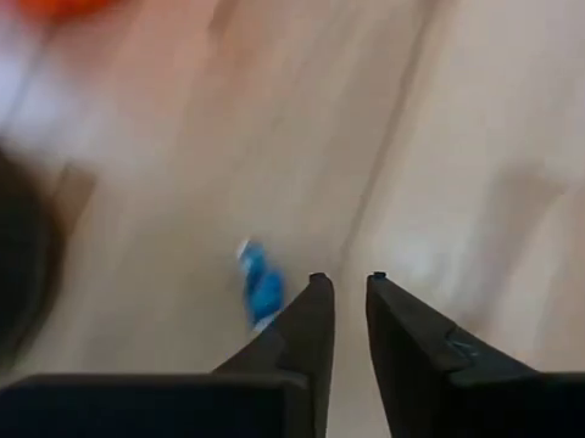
From point (245, 319) to the blue candy at (265, 290) it is 0.024 m.
The blue candy at (265, 290) sits 0.186 m from the camera.
From the camera's viewpoint, the farther of point (159, 153) and point (555, 325) is point (159, 153).
The camera depth at point (536, 69) is 0.197 m.
Relative to the camera, point (5, 310) sits at a depth of 0.184 m.
